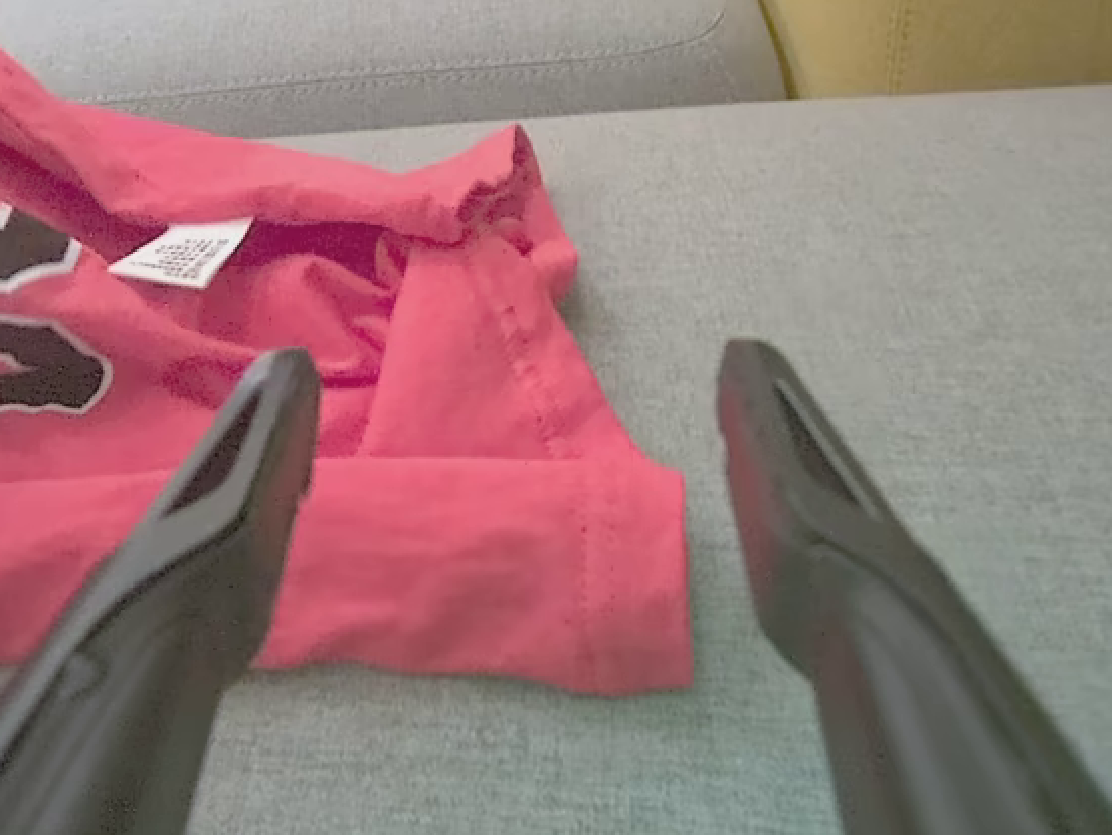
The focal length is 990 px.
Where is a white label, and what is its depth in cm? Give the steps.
Pixel: (183, 254)
Edge pixels: (113, 264), (235, 253)
Apparent size = √((235 - 113)² + (264 - 253)²) = 122 px
Actual size ≈ 3.0 cm
Distance = focal length · actual size / apparent size = 990 · 3.0 / 122 = 24.3 cm
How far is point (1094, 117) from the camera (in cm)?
33.9
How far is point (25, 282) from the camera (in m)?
0.231
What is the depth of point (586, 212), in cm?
30.6
